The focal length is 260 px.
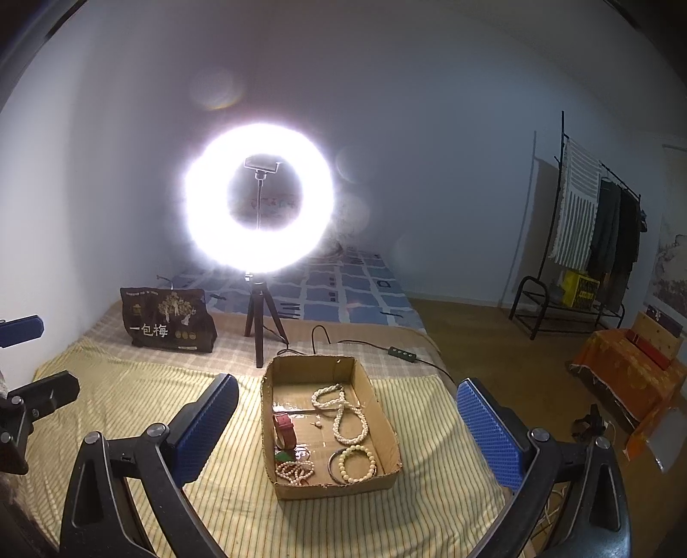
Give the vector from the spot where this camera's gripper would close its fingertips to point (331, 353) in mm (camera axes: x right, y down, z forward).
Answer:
(-35, 94, 479)

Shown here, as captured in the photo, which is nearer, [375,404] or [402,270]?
[375,404]

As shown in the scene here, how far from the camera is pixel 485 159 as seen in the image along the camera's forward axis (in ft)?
5.127

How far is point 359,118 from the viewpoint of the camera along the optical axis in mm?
1465

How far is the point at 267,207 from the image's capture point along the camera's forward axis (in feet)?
1.526

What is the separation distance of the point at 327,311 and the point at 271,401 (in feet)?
1.532

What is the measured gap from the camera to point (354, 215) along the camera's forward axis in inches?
68.10

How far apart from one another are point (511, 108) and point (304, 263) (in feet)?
6.652

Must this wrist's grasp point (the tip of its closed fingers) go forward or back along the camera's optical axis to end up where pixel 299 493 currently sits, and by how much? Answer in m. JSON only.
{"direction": "forward", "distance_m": 0.122}

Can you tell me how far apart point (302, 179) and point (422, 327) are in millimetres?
598

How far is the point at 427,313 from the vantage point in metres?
1.753

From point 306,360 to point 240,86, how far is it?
5.595 feet

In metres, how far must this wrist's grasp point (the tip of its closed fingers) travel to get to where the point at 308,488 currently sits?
0.222

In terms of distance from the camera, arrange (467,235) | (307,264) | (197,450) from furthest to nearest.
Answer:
1. (467,235)
2. (307,264)
3. (197,450)

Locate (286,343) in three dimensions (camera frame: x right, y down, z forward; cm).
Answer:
(-14.6, 11.0, 63.0)

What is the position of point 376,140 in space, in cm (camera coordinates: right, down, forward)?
(20.4, -105.2, 153.1)

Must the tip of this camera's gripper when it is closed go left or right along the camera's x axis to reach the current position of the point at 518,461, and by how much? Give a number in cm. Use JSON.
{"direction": "right", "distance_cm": 5.1}

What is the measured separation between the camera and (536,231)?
1.773 metres

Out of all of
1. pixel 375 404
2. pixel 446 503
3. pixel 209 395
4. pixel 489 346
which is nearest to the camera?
pixel 209 395

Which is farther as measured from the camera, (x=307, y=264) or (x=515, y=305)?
(x=515, y=305)

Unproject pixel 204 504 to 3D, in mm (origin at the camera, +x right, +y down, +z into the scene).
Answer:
(-186, 271, 229)

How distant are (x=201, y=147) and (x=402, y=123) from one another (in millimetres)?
1274

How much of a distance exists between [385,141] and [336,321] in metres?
1.369

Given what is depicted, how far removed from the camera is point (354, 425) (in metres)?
0.409

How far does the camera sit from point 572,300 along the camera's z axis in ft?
4.960

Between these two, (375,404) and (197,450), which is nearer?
(197,450)

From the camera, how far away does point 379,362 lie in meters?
0.597
